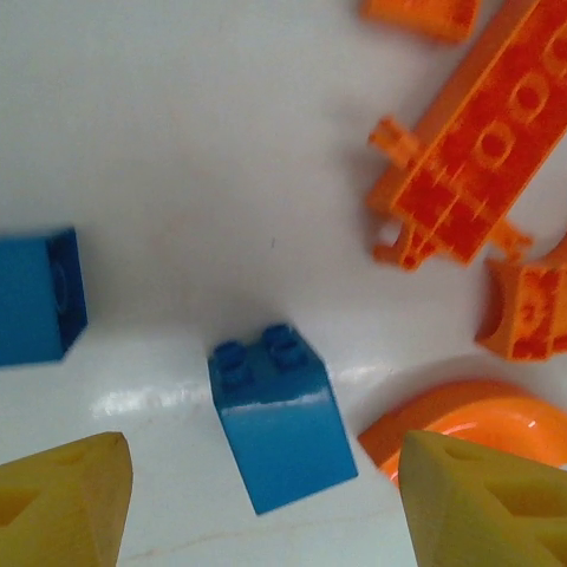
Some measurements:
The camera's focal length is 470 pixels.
Quick question: the small blue brick near (280, 414) or the smooth orange arch near (481, 425), which is farther from the gripper's fingertips?
(A) the small blue brick
(B) the smooth orange arch
Answer:
B
The smooth orange arch near (481, 425) is the goal: which vertical direction on screen gets the hollow orange arch near (564, 289) there?
(A) up
(B) down
Answer:
B
Given the hollow orange arch near (564, 289), is the small blue brick near (280, 414) left or right of it in the image?
(A) left
(B) right
Answer:
A
Taking the small blue brick near (280, 414) as the reference point, is the long orange brick near (493, 142) to the right or to the left in the picture?
(A) right
(B) left
Answer:
A
Moving forward 1.3 inches, would the gripper's fingertips go farther than the long orange brick near (493, 142)?
(A) No
(B) Yes
Answer:
A
